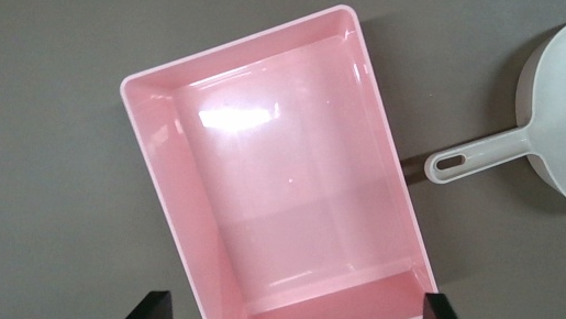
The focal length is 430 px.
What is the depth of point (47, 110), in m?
0.519
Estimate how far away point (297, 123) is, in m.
0.512
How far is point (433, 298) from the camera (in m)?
0.143
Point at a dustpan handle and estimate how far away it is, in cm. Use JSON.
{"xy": [461, 161], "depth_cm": 45.9}
